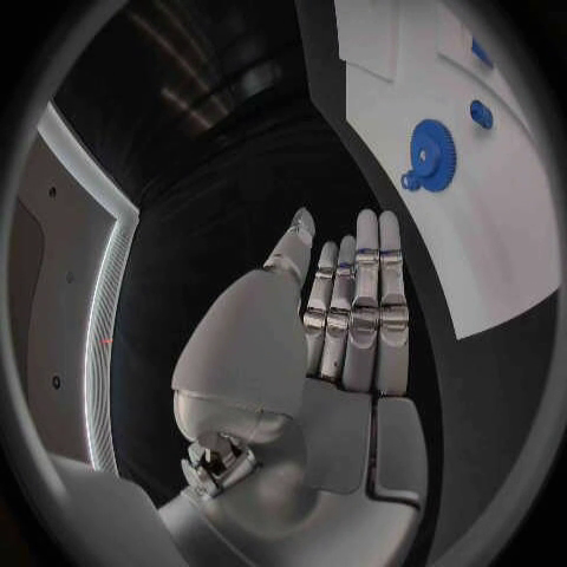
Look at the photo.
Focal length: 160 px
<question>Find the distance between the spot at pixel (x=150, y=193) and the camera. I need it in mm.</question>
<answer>about 1122 millimetres</answer>
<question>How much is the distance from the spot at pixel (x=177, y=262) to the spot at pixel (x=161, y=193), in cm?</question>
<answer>about 78.8 centimetres</answer>
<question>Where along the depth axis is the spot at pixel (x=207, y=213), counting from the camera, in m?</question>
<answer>about 0.878 metres</answer>
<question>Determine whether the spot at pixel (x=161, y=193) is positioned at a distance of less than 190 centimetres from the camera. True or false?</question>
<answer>true</answer>
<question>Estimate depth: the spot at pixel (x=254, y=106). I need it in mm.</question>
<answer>about 810 millimetres</answer>
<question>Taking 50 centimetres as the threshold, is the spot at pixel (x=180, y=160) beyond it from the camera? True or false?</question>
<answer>true</answer>
